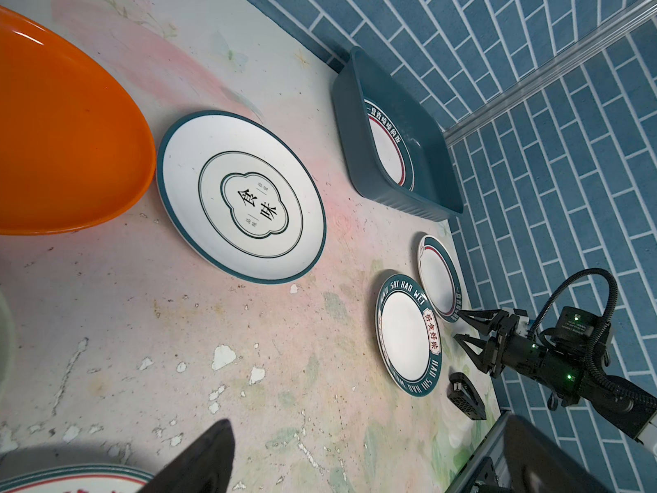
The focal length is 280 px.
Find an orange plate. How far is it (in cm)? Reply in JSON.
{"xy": [70, 156], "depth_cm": 19.9}
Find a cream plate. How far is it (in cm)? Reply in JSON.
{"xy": [434, 262], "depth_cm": 61.8}
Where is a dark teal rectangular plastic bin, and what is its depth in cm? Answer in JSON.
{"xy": [415, 125], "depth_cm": 66.5}
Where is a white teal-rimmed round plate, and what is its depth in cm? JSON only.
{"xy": [240, 196], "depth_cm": 29.3}
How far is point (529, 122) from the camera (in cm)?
70.9
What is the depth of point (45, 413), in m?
0.16
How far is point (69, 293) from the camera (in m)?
0.18
